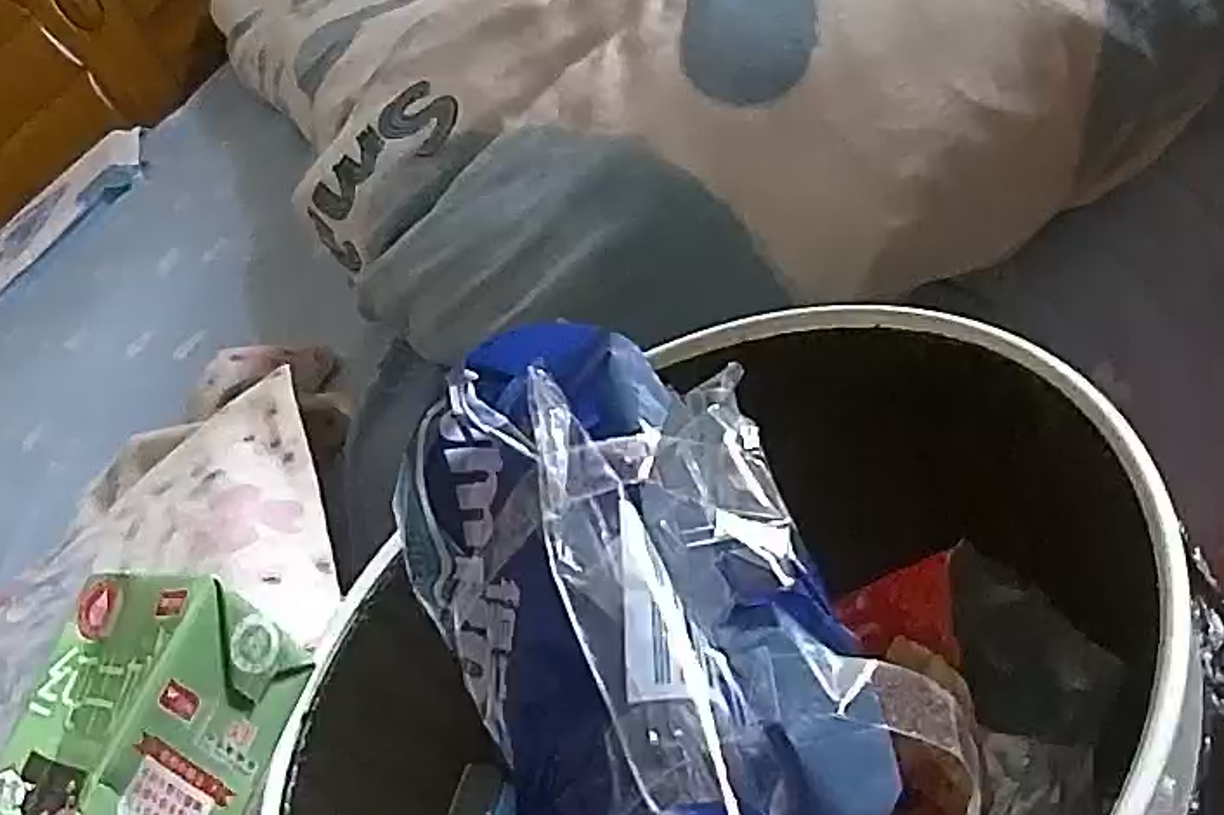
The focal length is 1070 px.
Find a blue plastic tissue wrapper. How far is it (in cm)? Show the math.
Location: (664, 675)
Edges: (508, 767), (848, 638)
Apparent span = √((848 - 508)² + (767 - 638)²) = 364 px
True span ≈ 4.0 cm
Distance = focal length × true span / apparent span = 1070 × 4.0 / 364 = 11.8 cm
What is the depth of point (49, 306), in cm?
134.9
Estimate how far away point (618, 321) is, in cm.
37.1
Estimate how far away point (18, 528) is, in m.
0.793
